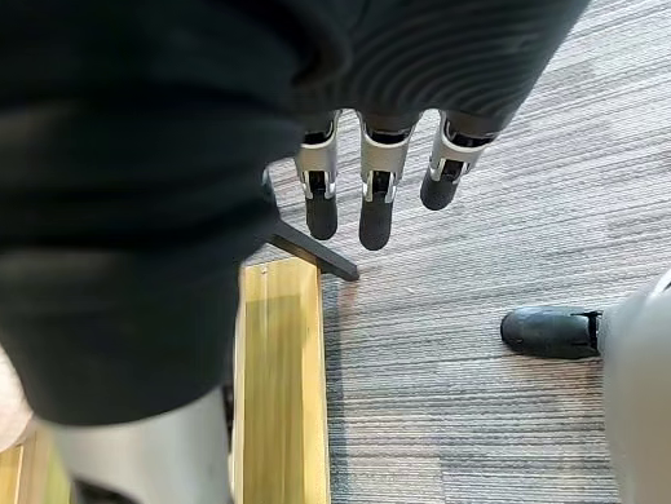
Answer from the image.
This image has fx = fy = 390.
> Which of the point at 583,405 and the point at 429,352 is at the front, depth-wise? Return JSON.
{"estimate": "point at 583,405"}
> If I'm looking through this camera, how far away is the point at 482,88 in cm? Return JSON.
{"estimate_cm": 7.2}
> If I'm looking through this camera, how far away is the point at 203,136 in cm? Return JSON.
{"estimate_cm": 4.4}
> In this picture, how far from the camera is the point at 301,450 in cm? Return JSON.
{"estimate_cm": 50.3}
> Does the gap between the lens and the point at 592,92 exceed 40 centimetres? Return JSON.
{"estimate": true}
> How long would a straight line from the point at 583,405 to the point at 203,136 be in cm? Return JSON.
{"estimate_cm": 56.4}
